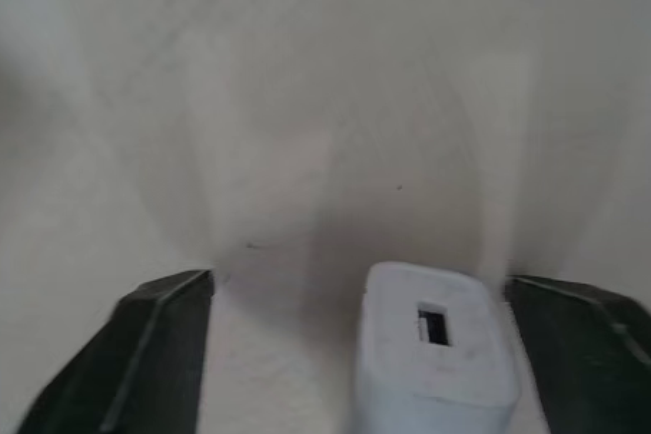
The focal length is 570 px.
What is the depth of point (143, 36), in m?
0.09
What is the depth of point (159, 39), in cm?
9.1
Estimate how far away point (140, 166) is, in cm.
10.2
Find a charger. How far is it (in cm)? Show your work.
Position in the image: (431, 387)
Edges: (352, 408), (503, 433)
Size in the image = √((503 - 352)² + (433 - 408)²) = 153 px
Actual size ≈ 2.2 cm
Distance = focal length × actual size / size in the image = 570 × 2.2 / 153 = 8.2 cm
